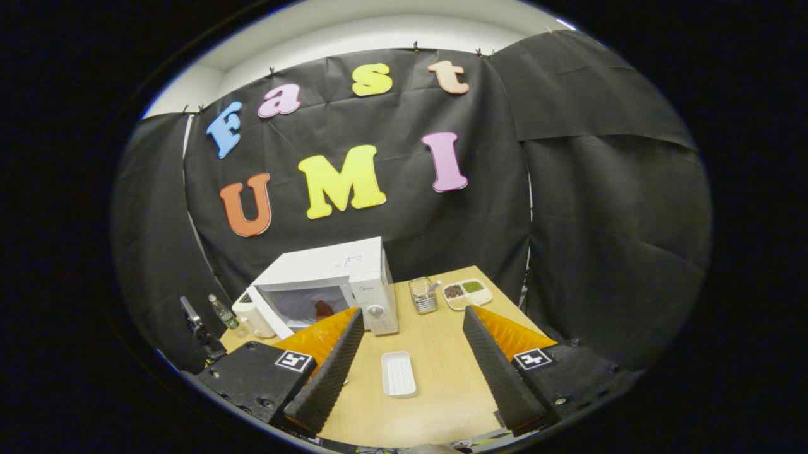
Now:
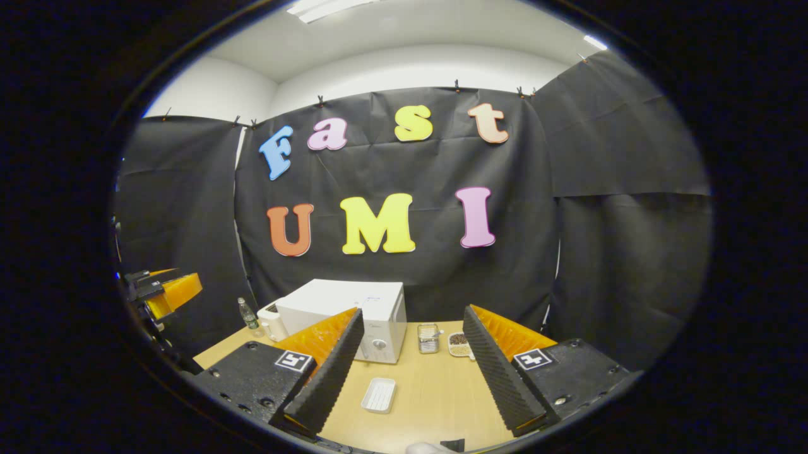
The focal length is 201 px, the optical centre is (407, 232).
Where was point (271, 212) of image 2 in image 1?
[224, 192]
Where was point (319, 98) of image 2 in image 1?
[270, 70]
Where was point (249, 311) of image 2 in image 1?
[223, 308]
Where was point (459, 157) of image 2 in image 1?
[422, 106]
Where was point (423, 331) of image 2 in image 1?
[415, 289]
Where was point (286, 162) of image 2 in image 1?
[236, 137]
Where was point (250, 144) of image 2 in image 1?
[197, 129]
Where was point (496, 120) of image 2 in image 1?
[456, 74]
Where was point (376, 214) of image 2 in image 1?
[339, 170]
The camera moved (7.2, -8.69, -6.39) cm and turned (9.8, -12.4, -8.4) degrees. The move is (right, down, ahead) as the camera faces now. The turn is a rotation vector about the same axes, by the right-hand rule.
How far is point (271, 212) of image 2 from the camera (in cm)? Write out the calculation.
In image 1: (224, 192)
Lens distortion: too large to triangulate
Depth ≈ 98.7 cm
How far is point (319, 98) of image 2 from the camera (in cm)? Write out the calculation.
In image 1: (270, 70)
Lens distortion: too large to triangulate
Depth ≈ 87.3 cm
